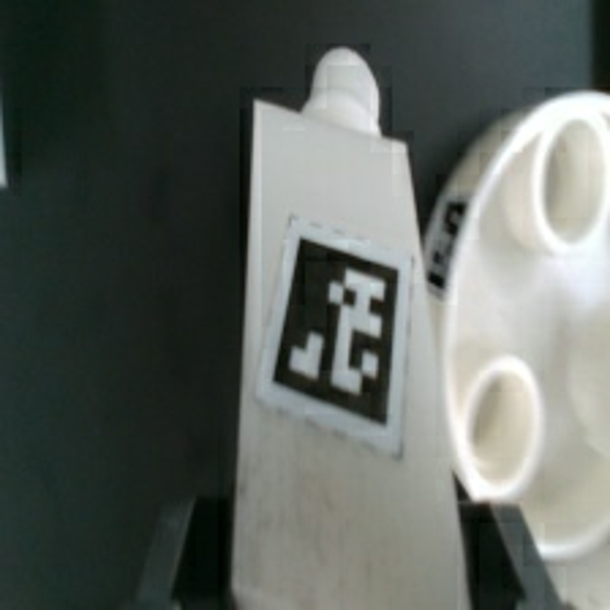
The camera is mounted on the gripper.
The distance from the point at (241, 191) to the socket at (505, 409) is one hundred twenty-one millimetres.
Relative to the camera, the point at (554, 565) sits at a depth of one hundred ninety-nine millimetres.
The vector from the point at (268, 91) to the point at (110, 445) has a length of one hundred five millimetres.
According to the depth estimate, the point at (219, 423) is one hundred eighty-four millimetres from the camera.
